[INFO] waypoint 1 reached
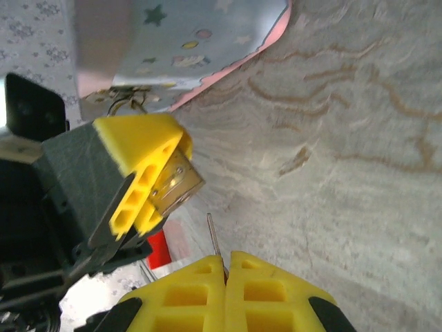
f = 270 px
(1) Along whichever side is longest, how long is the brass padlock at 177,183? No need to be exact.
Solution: 29mm.
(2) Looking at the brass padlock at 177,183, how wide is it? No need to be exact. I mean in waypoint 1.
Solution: 20mm.
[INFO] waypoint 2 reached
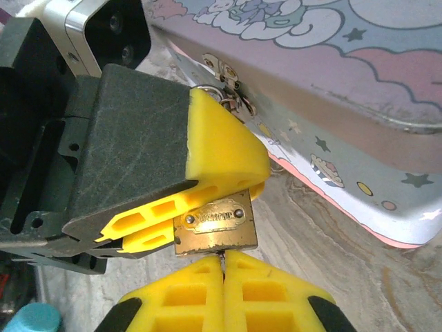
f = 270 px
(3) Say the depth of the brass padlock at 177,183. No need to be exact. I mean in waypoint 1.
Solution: 140mm.
